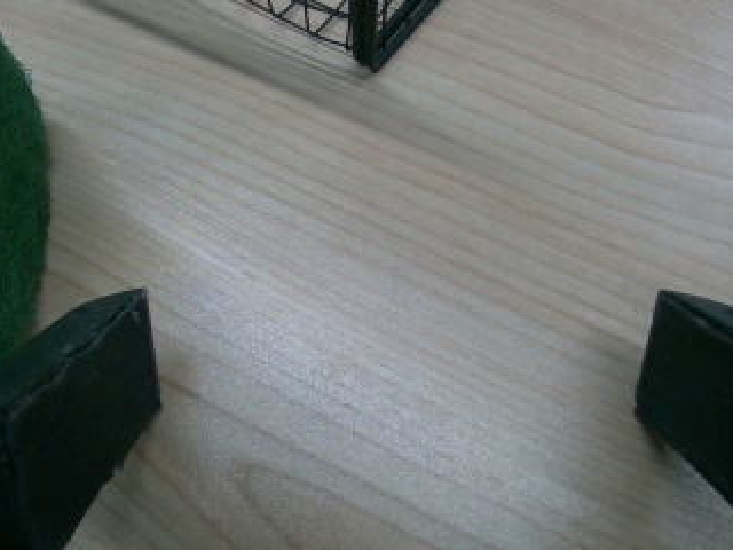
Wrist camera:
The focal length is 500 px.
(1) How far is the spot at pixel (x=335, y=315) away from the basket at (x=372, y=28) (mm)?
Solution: 71 millimetres
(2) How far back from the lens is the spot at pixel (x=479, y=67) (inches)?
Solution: 5.4 inches
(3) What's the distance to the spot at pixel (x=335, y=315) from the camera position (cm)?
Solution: 10.4 centimetres
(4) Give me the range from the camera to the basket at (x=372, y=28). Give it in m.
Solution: 0.122 metres
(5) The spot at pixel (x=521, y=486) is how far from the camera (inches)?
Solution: 3.5 inches
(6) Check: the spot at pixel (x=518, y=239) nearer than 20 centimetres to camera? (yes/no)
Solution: yes
